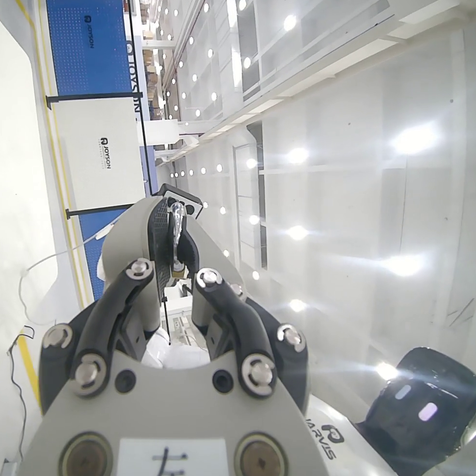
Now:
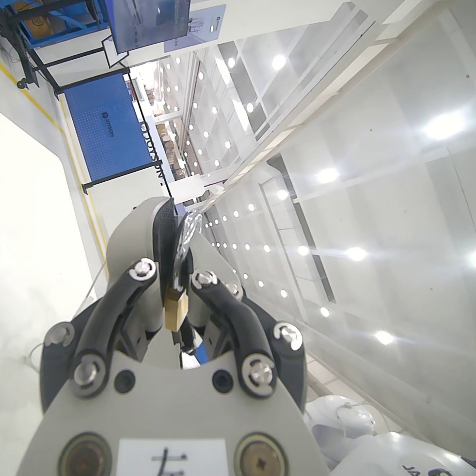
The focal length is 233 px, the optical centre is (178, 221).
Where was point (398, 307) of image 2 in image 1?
[315, 284]
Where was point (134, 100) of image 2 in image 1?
[125, 11]
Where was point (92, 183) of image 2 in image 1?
[58, 98]
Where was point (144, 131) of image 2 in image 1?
[130, 52]
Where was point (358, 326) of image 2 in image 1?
[279, 292]
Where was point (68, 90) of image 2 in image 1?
out of view
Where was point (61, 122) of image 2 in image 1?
[33, 14]
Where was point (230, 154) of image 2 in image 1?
[213, 107]
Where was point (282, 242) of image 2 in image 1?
[238, 208]
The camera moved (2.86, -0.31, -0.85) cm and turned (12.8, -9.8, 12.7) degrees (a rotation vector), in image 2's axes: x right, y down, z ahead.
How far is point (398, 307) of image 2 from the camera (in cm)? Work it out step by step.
Match in image 1: (315, 284)
Lens distortion: too large to triangulate
Estimated depth ≈ 382.5 cm
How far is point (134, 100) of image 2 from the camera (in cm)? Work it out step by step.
Match in image 1: (125, 11)
Lens distortion: too large to triangulate
Estimated depth ≈ 332.5 cm
